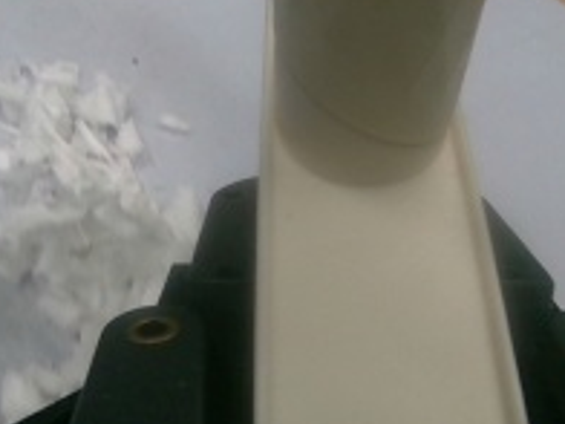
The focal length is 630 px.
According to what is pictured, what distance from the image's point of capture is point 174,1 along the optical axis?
0.328 m

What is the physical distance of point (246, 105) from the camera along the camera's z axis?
285mm

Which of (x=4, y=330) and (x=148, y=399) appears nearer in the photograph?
(x=148, y=399)

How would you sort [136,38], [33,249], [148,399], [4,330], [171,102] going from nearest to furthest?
[148,399]
[4,330]
[33,249]
[171,102]
[136,38]

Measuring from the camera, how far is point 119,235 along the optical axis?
23.0 centimetres

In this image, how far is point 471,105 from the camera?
1.040ft

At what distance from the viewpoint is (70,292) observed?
0.212m

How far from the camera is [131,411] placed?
0.061m

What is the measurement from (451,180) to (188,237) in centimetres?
15.6

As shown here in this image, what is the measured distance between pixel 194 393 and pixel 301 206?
3.3 cm

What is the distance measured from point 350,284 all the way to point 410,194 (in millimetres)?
18

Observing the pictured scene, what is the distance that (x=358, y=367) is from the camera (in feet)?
0.235

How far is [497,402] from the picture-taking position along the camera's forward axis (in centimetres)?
6.8

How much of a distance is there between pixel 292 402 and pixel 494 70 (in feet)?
1.013

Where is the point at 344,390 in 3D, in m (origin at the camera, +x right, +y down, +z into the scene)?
(0.007, 0.020, 0.070)

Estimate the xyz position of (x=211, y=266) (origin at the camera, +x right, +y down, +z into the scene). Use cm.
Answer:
(-1.0, 0.8, 8.8)

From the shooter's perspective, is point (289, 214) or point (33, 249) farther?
point (33, 249)

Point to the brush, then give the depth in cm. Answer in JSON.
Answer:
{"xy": [390, 344], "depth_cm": 7.3}
